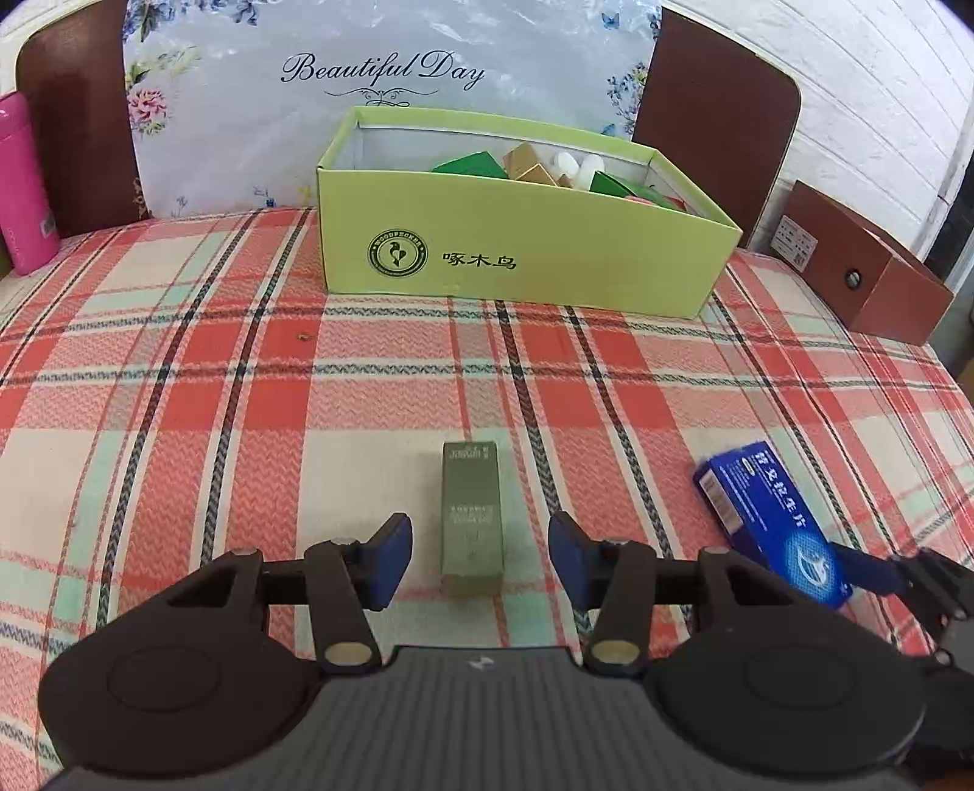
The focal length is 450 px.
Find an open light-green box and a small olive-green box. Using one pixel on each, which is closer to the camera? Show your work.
Open light-green box: pixel (518, 244), depth ≈ 25.9 cm
Small olive-green box: pixel (472, 518), depth ≈ 15.4 cm
Comparison: 15.4 < 25.9
Closer to the camera: small olive-green box
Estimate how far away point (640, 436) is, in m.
0.236
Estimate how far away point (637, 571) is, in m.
0.088
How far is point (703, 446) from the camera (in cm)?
23.9
